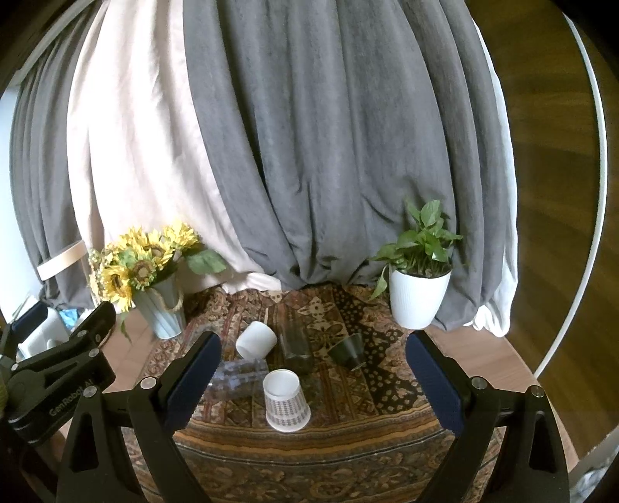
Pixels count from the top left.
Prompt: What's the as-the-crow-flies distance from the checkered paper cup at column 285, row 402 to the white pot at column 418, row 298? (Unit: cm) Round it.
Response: 32 cm.

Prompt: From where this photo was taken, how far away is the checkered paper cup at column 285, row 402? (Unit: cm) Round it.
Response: 29 cm.

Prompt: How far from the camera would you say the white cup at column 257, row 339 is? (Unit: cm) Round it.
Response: 44 cm.

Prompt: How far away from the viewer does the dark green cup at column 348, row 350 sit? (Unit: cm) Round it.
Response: 41 cm.

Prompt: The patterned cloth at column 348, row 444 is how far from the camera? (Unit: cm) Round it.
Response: 28 cm.

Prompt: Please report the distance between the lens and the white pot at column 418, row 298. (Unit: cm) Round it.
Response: 45 cm.

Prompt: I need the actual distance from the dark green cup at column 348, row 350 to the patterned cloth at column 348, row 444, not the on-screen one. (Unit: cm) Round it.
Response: 17 cm.

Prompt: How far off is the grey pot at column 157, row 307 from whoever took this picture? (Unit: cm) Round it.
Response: 46 cm.

